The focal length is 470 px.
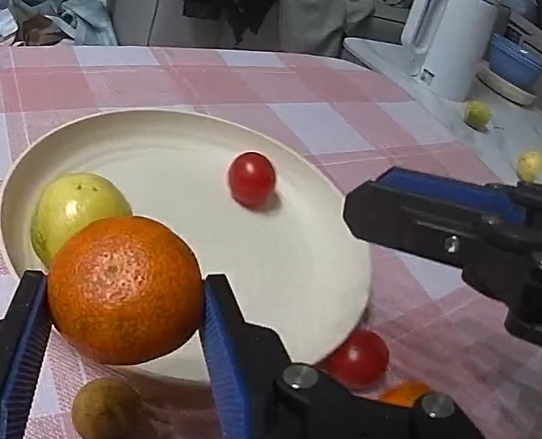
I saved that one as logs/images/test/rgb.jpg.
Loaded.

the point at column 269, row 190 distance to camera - 33.9 cm
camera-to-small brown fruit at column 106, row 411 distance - 18.4 cm
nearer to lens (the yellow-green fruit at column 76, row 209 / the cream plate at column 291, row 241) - The yellow-green fruit
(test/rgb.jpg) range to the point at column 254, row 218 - 34.2 cm
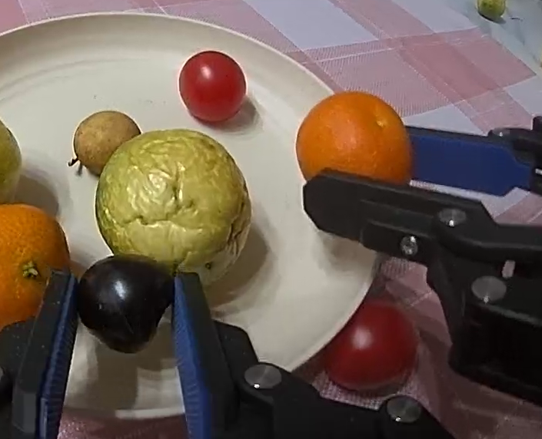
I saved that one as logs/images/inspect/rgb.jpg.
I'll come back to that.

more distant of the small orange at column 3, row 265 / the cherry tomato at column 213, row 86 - The cherry tomato
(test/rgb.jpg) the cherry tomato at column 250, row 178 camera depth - 33.2 cm
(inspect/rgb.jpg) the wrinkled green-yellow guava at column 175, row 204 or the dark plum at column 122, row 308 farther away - The wrinkled green-yellow guava
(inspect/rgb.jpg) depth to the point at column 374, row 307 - 17.3 cm
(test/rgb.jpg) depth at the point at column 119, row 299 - 10.8 cm
